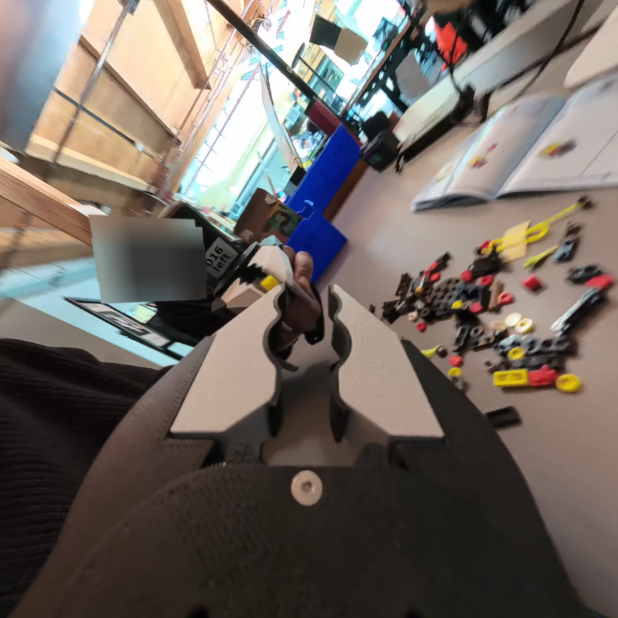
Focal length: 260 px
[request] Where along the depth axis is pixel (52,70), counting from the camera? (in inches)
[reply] 70.7 inches.
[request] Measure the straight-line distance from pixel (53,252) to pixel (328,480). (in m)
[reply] Roughly 5.488 meters in a straight line.
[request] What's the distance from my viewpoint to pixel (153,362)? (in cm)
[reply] About 349.9 centimeters from the camera.
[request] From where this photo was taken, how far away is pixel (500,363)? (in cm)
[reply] Around 15.7 centimeters.
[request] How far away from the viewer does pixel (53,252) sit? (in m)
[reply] 3.884 meters.
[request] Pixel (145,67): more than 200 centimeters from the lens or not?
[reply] yes
